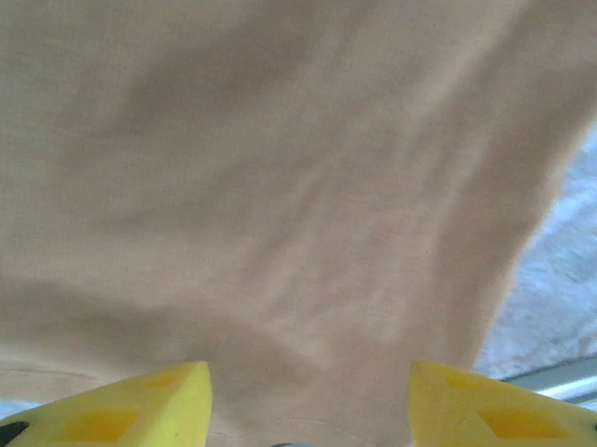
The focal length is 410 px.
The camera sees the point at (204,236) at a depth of 13.1 cm.
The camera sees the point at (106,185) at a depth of 12.1 cm.
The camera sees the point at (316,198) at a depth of 12.9 cm.
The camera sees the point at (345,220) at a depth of 13.3 cm.
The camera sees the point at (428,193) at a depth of 13.1 cm.
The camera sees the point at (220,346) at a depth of 15.3 cm.
